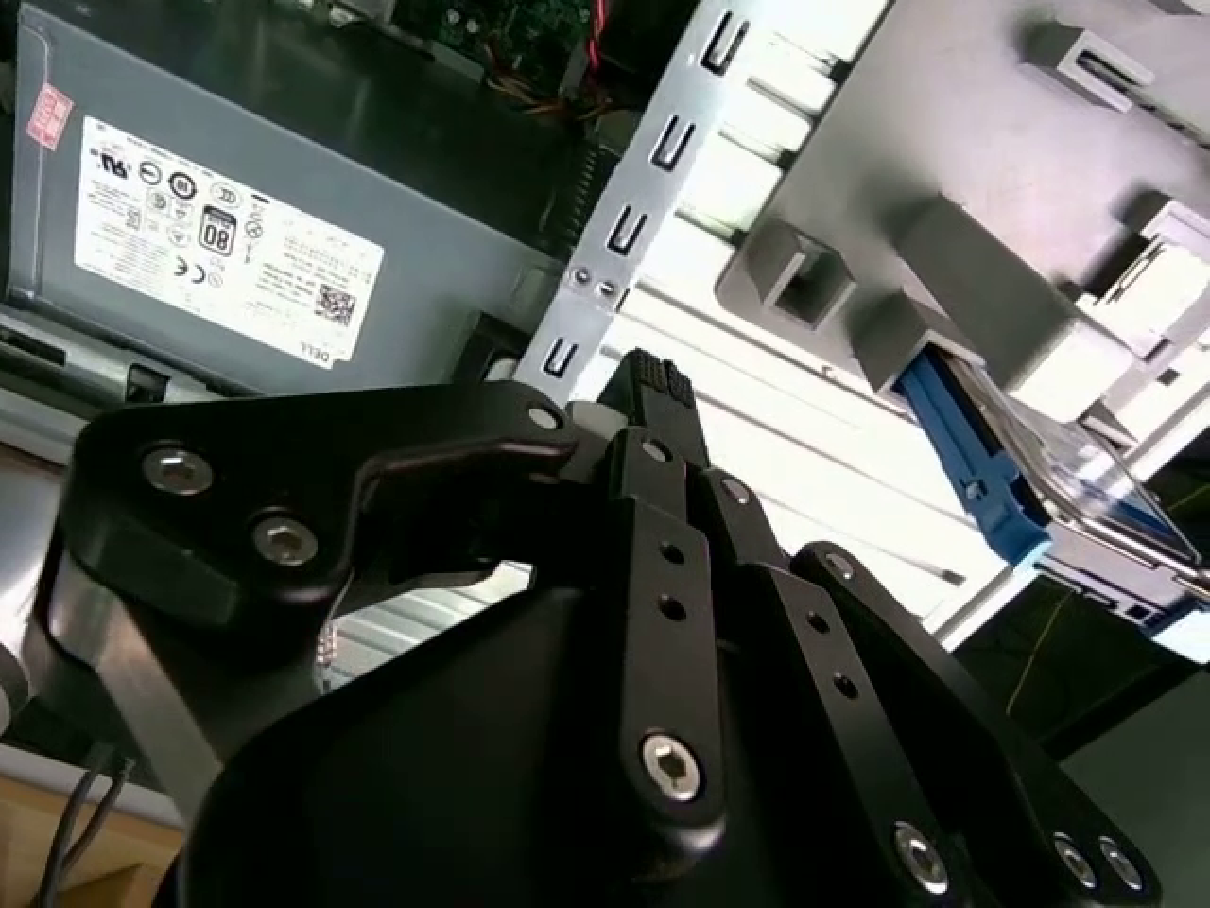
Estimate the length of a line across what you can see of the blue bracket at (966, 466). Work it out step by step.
Actual size ≈ 1.9 cm
Edge pixels: (947, 477), (993, 451)
Apparent size = √((993 - 947)² + (477 - 451)²) = 53 px
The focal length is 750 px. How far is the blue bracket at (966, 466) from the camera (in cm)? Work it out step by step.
Depth = focal length · actual size / apparent size = 750 · 1.9 / 53 = 26.9 cm
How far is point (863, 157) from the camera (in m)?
0.322
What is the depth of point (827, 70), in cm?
30.9
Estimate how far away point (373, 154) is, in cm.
19.4
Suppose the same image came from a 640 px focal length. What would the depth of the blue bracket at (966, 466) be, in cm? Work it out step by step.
Depth = focal length · actual size / apparent size = 640 · 1.9 / 53 = 22.9 cm
